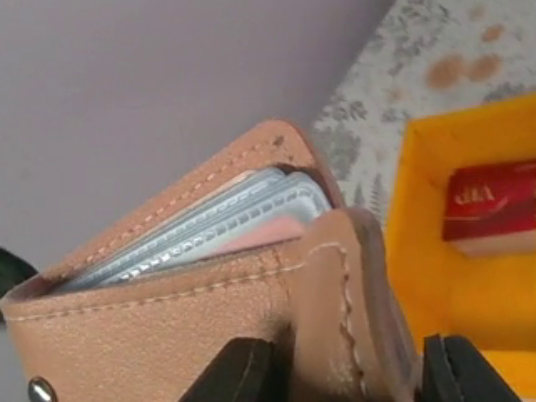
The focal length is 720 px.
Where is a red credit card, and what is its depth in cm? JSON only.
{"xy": [495, 190], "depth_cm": 49.2}
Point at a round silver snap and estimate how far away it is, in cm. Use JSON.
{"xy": [37, 391], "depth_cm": 11.6}
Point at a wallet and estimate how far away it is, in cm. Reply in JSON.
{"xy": [117, 341], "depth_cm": 10.7}
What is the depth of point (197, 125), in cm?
69.2
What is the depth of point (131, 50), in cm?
63.7
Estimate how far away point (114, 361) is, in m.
0.11
